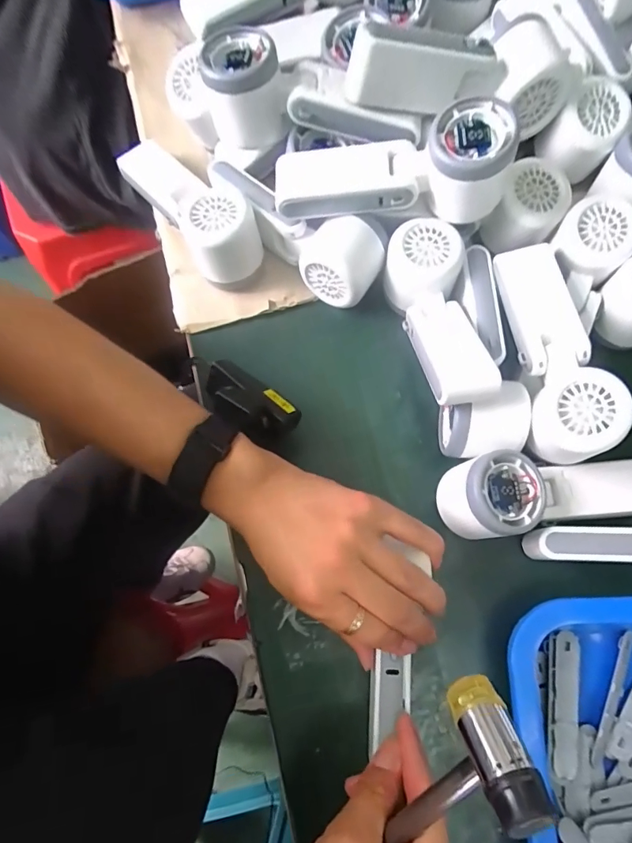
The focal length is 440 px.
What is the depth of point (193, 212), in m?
0.355
